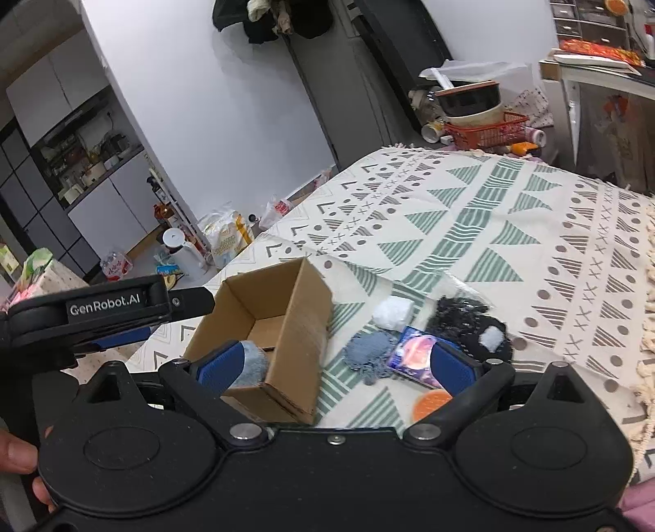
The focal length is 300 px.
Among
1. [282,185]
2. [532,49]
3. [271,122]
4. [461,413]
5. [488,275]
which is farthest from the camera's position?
[282,185]

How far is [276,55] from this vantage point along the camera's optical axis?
53.83 inches

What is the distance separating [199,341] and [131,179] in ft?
7.950

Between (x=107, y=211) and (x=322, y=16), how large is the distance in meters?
2.189

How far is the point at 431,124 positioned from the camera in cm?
81.8

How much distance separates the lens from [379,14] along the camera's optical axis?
25.33 inches

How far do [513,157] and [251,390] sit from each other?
0.706 metres

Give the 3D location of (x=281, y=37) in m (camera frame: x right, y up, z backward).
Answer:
(-0.306, 1.298, -1.324)

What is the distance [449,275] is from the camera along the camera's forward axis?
39.3cm

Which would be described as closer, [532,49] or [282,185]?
[532,49]

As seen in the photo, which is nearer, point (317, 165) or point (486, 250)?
point (486, 250)

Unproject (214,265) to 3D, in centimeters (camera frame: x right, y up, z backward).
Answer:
(-68.2, 2.2, -161.9)

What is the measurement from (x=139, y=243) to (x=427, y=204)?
2568 millimetres

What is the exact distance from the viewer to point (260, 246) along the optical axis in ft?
2.178

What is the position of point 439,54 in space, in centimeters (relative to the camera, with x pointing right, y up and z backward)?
(36.3, 75.6, -83.4)

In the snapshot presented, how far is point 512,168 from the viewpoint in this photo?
1.744ft

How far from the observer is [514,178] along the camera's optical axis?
0.508 meters

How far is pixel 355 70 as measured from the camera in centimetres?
125.0

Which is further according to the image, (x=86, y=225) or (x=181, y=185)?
(x=86, y=225)

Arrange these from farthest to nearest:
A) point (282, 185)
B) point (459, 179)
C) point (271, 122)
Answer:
point (282, 185)
point (271, 122)
point (459, 179)

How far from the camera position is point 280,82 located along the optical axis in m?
1.455

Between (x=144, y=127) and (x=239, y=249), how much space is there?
0.773m

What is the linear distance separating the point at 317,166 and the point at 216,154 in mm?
648
